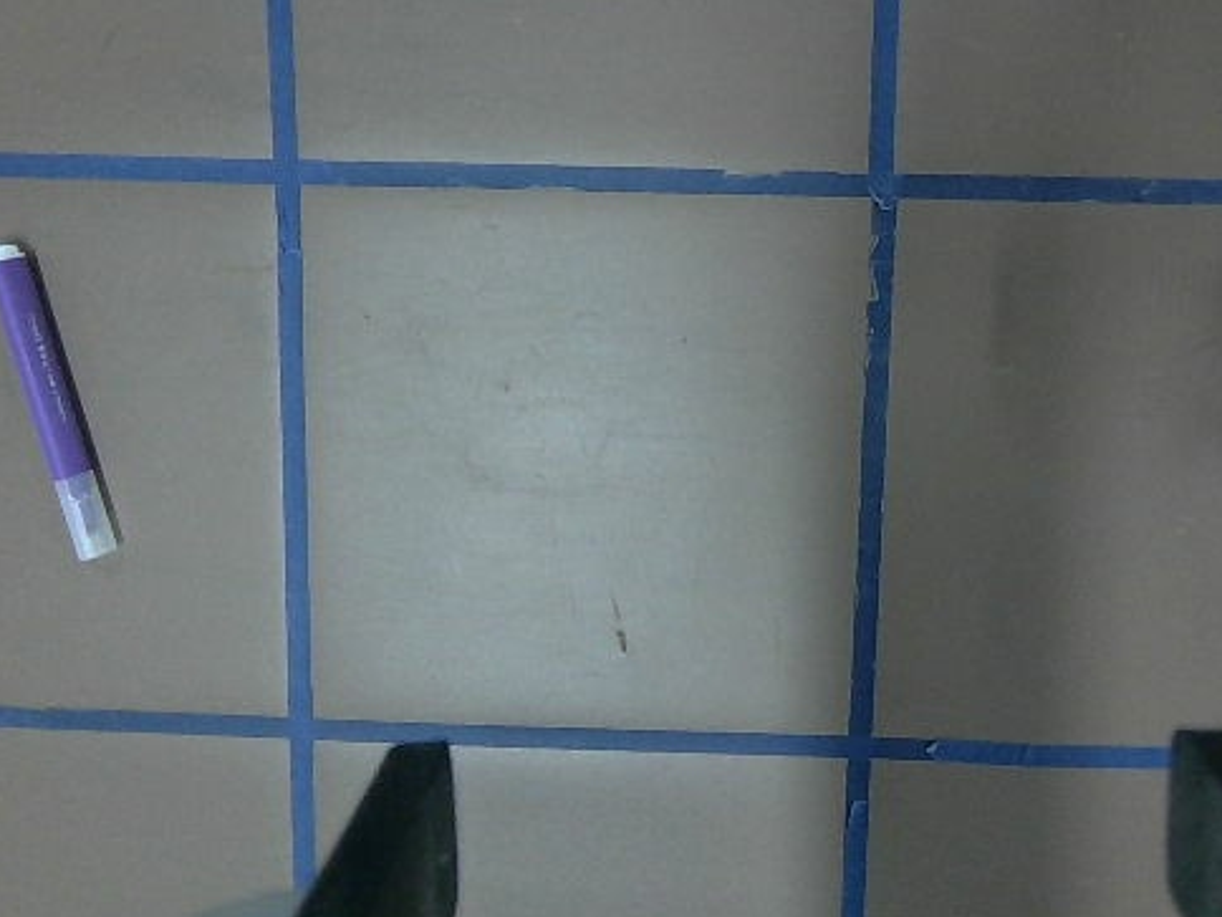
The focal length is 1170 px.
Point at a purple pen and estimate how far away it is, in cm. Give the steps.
Position in the image: (31, 329)
Edge pixels: (2, 246), (100, 555)
Size in pixels = sqrt((100 - 2)**2 + (555 - 246)**2) = 324 px
Physical size ~ 13.3 cm
Distance from the camera = focal length * physical size / size in pixels = 1170 * 13.3 / 324 = 48.0 cm
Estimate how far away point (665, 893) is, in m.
0.515
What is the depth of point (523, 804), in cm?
51.1
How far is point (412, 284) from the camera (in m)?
0.479
